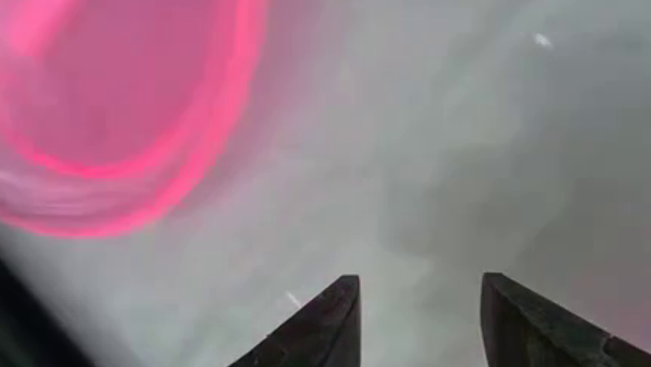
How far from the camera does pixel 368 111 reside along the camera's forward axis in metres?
0.11

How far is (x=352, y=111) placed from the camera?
0.356ft

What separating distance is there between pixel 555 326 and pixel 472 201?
34 millimetres

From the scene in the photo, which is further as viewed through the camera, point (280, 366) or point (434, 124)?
point (434, 124)

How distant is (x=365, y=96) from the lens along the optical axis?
10.7 centimetres

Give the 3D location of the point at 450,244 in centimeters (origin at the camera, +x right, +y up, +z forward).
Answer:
(2.7, -1.3, 10.3)

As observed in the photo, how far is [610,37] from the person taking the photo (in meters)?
0.09

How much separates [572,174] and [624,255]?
0.74 inches

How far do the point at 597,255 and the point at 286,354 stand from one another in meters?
0.07

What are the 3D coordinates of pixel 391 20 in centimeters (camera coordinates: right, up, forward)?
(1.4, 3.3, 10.2)

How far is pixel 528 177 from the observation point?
9.5cm

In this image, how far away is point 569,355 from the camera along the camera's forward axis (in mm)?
63

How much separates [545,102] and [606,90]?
11mm

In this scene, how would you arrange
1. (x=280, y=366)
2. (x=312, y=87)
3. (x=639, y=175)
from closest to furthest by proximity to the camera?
(x=280, y=366) < (x=639, y=175) < (x=312, y=87)

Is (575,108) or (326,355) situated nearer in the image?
(326,355)

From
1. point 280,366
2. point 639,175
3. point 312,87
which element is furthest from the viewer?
point 312,87

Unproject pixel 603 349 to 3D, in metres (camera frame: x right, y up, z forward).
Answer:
(0.039, -0.023, 0.063)

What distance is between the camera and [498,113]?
9.6 cm

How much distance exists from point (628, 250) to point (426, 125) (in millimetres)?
47

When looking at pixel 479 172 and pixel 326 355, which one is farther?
pixel 479 172

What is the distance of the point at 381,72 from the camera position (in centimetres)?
10.5

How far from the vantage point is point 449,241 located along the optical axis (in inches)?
4.08
